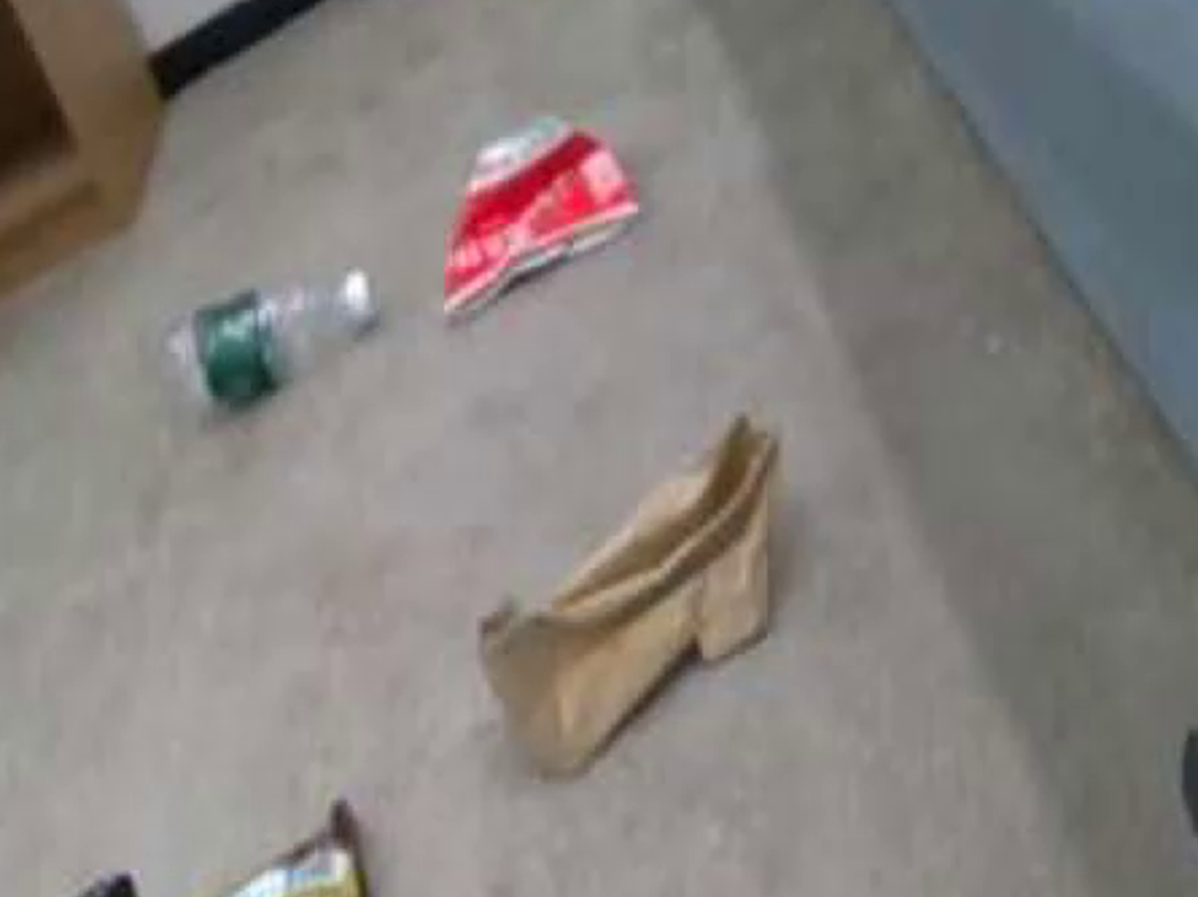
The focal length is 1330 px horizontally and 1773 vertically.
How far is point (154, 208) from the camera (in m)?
1.515
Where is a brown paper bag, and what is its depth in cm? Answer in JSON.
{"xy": [677, 588], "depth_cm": 69.1}
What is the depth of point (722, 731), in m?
0.663
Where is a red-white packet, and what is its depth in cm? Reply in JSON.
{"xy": [550, 192], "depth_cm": 105.4}
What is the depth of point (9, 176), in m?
1.599
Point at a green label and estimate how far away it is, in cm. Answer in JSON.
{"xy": [238, 359], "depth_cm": 107.7}
